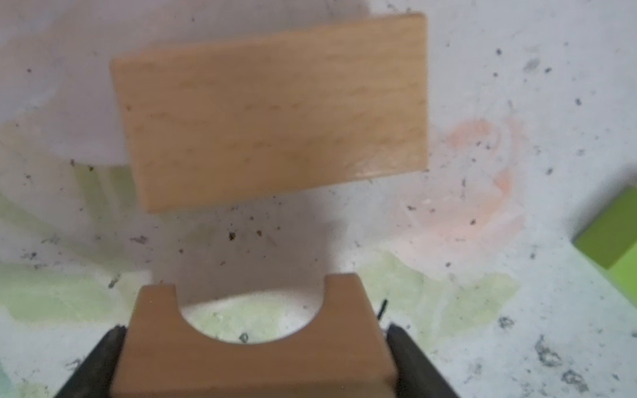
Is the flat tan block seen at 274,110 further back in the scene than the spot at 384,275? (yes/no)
no
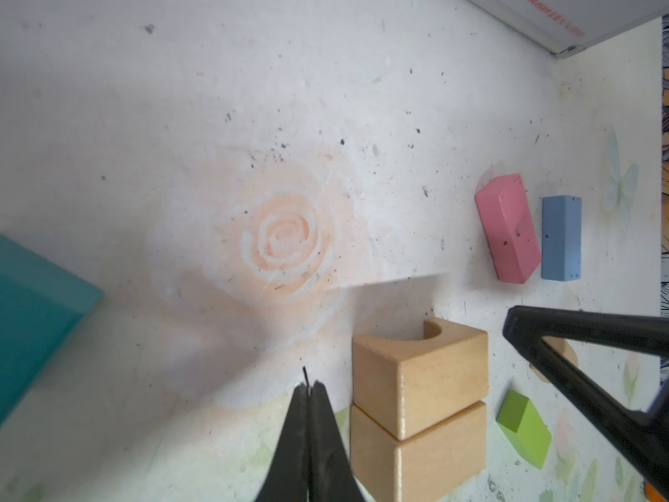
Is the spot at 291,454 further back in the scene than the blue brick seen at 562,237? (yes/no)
no
